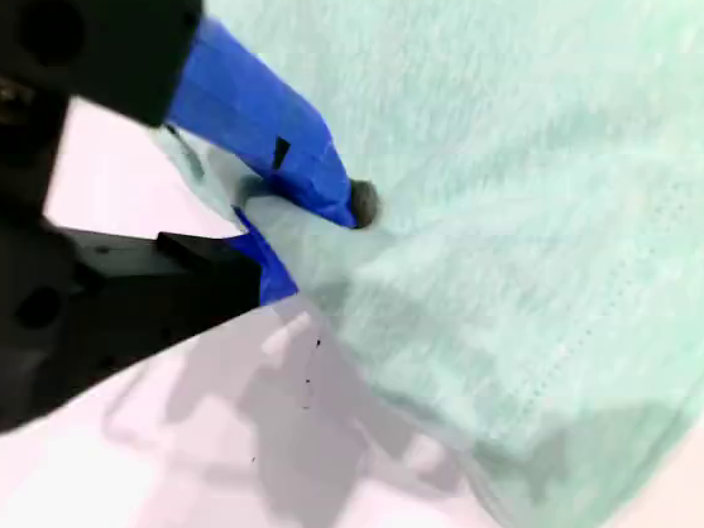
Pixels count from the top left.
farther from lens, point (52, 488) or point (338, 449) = point (52, 488)
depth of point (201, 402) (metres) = 0.109
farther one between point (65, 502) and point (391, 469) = point (65, 502)
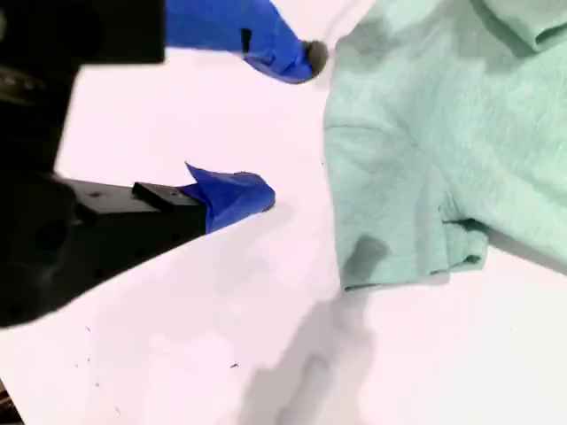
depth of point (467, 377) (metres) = 0.121
